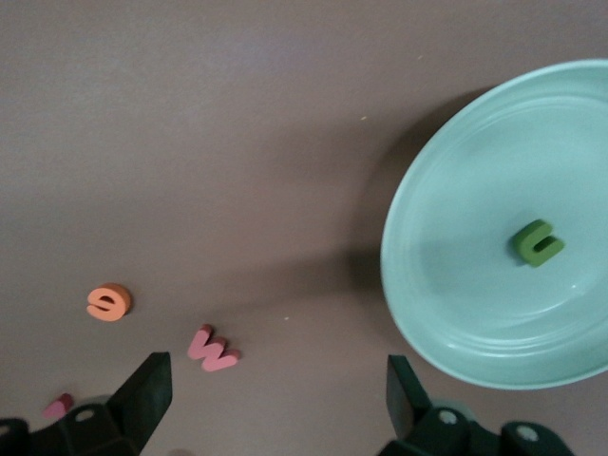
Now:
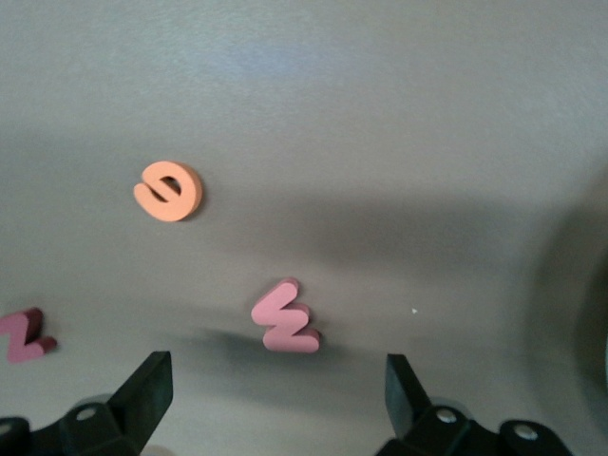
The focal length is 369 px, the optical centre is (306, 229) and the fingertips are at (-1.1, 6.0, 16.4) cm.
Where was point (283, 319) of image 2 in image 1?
[208, 351]
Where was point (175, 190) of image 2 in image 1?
[111, 302]
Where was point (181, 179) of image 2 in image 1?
[112, 295]
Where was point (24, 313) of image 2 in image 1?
[58, 400]
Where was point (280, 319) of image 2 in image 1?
[206, 352]
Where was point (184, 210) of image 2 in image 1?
[121, 311]
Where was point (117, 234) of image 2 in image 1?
[89, 336]
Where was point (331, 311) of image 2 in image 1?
[238, 334]
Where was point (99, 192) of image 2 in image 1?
[66, 318]
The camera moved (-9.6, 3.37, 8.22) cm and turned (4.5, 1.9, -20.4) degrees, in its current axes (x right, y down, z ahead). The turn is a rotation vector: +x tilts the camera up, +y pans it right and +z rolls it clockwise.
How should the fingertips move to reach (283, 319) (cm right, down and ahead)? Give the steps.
Match in image 1: (208, 351)
Lens distortion: small
Corrected for the turn = (208, 351) rotated by (-4.5, -1.9, 20.4) degrees = (149, 339)
Disparity in x = 149 - 283 = -134 px
Pixels from centre = 149 - 306 = -157 px
Depth = (focal length × move right - pixels from centre × move ahead) / disparity = (369 × (-9.6) - (-157) × 8.22) / (-134) = (-3542.4 - (-1290.54)) / (-134) = -2251.86 / (-134) = 16.8 cm
Right of the camera = (x - centre x) × depth / focal length = (283 - 306) × 16.8 / 369 = -1.0 cm
Down from the camera = (y - centre y) × depth / focal length = (319 - 229) × 16.8 / 369 = 4.1 cm
Offset = (right, down, depth) - fingertips = (-1.0, 4.1, 16.8) - (-1.1, 6.0, 16.4) = (0.1, -1.9, 0.4) cm
If I closed now, would that point be between the fingertips? maybe
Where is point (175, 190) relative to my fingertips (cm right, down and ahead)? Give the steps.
Match in image 1: (111, 302)
Lens distortion: small
Corrected for the turn = (111, 302) rotated by (-4.5, -1.9, 20.4) degrees = (74, 256)
Disparity in x = 74 - 175 = -101 px
Pixels from centre = 74 - 306 = -232 px
Depth = (focal length × move right - pixels from centre × move ahead) / disparity = (369 × (-9.6) - (-232) × 8.22) / (-101) = (-3542.4 - (-1907.04)) / (-101) = -1635.36 / (-101) = 16.2 cm
Right of the camera = (x - centre x) × depth / focal length = (175 - 306) × 16.2 / 369 = -5.8 cm
Down from the camera = (y - centre y) × depth / focal length = (190 - 229) × 16.2 / 369 = -1.7 cm
Offset = (right, down, depth) - fingertips = (-5.8, -1.7, 16.2) - (-1.1, 6.0, 16.4) = (-4.7, -7.7, -0.2) cm
If I closed now, would that point be between the fingertips? no
